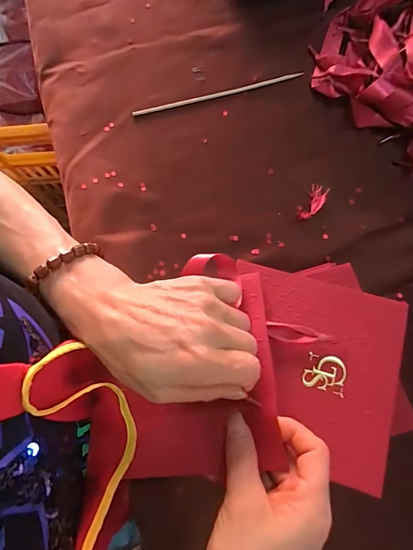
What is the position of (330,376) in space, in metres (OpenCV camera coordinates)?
(0.094, 0.077, 0.264)

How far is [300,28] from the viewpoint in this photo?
0.413 meters

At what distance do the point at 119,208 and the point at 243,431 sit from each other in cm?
24.6

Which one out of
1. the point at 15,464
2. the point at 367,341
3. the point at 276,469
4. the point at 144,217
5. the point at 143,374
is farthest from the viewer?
the point at 144,217

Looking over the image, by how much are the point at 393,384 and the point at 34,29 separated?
535mm

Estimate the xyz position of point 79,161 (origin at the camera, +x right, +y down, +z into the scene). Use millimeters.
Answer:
(-134, -121, 369)

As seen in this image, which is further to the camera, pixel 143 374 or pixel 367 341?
pixel 367 341

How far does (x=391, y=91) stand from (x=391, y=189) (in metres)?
0.098

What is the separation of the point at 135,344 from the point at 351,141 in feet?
1.119

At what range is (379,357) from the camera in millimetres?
264

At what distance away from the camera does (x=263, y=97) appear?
401mm

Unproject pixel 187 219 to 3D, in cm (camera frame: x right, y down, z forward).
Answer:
(-2.0, -6.0, 37.5)

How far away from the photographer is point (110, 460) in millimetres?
234

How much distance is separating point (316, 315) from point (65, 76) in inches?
15.20

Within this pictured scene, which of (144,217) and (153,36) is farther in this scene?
(153,36)

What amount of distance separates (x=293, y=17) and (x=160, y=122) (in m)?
0.206

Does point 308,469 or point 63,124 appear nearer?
point 308,469

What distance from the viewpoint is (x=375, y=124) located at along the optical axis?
386 millimetres

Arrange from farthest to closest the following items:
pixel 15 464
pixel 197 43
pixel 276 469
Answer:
pixel 197 43, pixel 276 469, pixel 15 464

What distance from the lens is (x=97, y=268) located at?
0.781 ft

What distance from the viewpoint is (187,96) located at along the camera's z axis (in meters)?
0.401

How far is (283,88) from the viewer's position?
0.403 metres

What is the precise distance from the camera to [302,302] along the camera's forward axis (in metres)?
0.283
